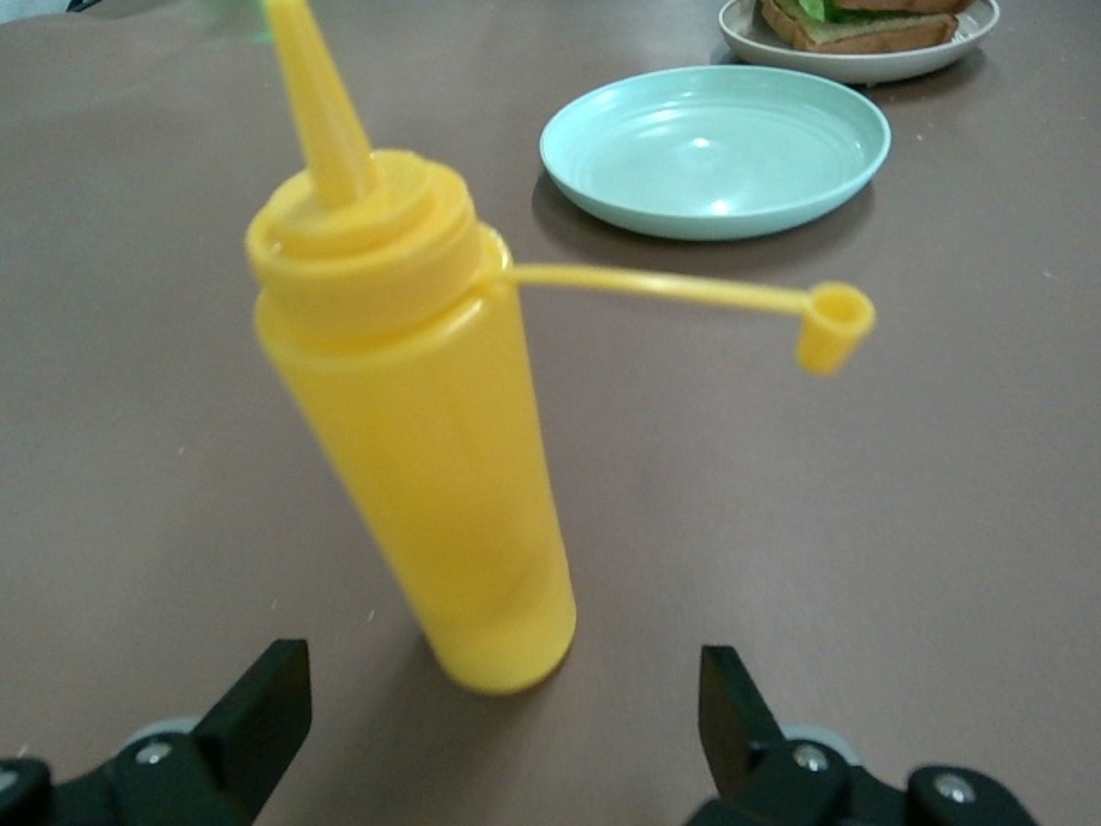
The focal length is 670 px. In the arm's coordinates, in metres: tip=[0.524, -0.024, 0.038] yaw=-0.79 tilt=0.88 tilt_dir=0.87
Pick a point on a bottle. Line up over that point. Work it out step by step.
Bottle: at (417, 432)
Where the gripper would land: (522, 687)
Offset right in the picture ≈ -0.003 m
Offset up in the picture ≈ 0.004 m
Picture right, in the arm's axes = (cos(yaw), sin(yaw)) = (cos(-0.79), sin(-0.79)) = (0.704, -0.710)
Picture up, in the arm's axes = (-sin(yaw), cos(yaw)) = (0.710, 0.704)
Move = offset right * picture right + offset up * picture up = -0.003 * (0.704, -0.710) + 0.004 * (0.710, 0.704) = (0.001, 0.005) m
New position = tip + move = (0.524, -0.024) + (0.001, 0.005) = (0.525, -0.019) m
Length of the move = sqrt(0.001^2 + 0.005^2) = 0.005 m
Lined up before moving (within 0.02 m)? 0.005 < 0.02, so yes
